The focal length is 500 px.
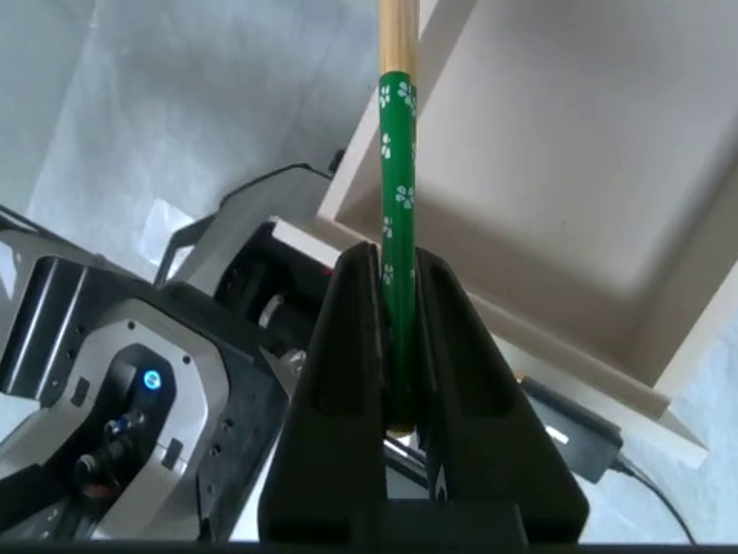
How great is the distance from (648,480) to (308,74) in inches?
39.49

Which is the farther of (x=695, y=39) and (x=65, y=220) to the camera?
(x=65, y=220)

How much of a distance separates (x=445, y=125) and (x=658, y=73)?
22.9cm

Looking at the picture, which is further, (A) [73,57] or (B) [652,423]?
(A) [73,57]

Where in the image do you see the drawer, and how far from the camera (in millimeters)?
(603, 183), 564 millimeters

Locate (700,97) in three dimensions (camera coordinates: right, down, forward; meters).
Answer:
(0.348, -0.188, 0.535)

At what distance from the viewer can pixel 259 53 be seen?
3.332 ft

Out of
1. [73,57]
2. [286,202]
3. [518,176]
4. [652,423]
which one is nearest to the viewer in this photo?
[652,423]

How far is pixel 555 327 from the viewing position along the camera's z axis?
1.928 feet

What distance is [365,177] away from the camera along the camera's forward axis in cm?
49.6

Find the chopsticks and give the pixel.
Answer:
(394, 93)

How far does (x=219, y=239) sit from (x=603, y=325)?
0.59 m

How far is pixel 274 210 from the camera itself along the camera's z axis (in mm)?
810

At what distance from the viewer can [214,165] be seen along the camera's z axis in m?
1.07

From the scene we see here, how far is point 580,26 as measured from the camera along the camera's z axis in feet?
1.81

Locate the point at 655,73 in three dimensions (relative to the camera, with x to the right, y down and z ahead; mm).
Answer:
(305, -217, 541)

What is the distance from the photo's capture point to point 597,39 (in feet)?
1.81

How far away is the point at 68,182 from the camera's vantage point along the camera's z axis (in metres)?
1.19

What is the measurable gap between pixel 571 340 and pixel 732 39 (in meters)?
0.35
